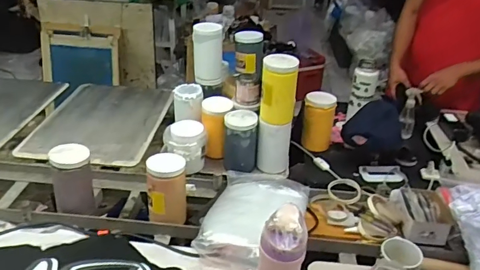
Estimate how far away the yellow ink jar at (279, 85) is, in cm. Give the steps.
Opposite edges: (282, 53), (276, 125)
Actual size ≈ 19.7 cm
Size in the image = √((282 − 276)² + (125 − 53)²) = 72 px
Focal length ≈ 430 px
Depth = focal length × actual size ÷ size in the image = 430 × 19.7 ÷ 72 = 117.7 cm
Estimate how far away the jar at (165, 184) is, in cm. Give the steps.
Opposite edges: (166, 152), (168, 223)
Actual size ≈ 17.6 cm
Size in the image = √((168 − 166)² + (223 − 152)²) = 71 px
Depth = focal length × actual size ÷ size in the image = 430 × 17.6 ÷ 71 = 106.6 cm
